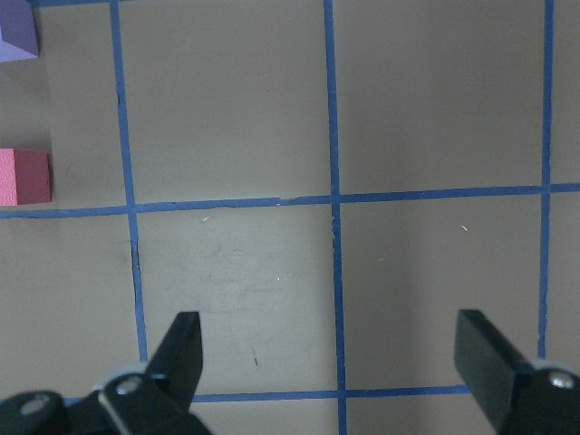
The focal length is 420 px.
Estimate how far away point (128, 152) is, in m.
0.494
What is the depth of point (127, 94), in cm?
48.6
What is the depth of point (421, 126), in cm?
48.1
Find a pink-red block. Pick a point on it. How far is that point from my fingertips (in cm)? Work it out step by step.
Where the fingertips would meet: pixel (328, 319), depth ≈ 15.9 cm
Pink-red block: pixel (24, 177), depth ≈ 45.8 cm
Forward = object depth - fingertip depth = 45.8 - 15.9 = 29.9 cm
Right of the fingertips ≈ -30.8 cm
Down from the fingertips ≈ -8.1 cm
Distance = √(forward² + right² + down²) = √(29.9² + (-30.8)² + (-8.1)²) = 43.7 cm
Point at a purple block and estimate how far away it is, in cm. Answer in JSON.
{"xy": [15, 33], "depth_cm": 44.6}
